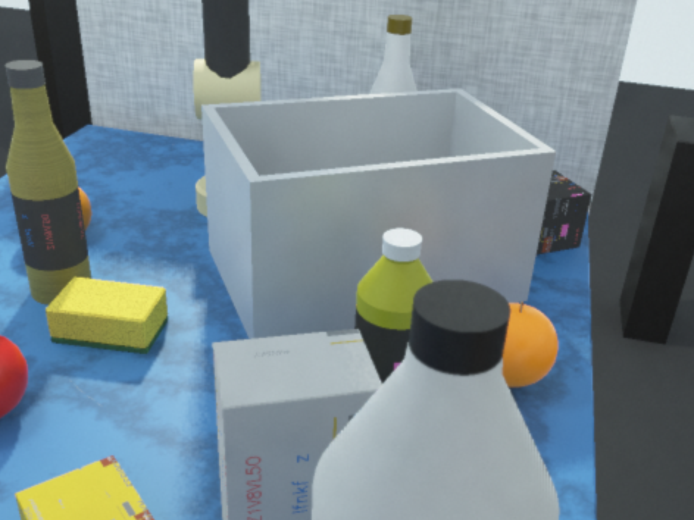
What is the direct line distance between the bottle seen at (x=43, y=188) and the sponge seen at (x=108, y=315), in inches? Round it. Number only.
5
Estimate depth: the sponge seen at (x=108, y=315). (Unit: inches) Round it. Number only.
28
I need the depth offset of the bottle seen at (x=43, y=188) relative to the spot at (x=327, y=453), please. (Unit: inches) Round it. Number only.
18
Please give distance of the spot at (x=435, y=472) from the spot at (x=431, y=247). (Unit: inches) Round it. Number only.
21
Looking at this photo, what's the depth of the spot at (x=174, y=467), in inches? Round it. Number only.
24
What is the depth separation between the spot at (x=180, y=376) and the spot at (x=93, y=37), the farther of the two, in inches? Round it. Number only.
20
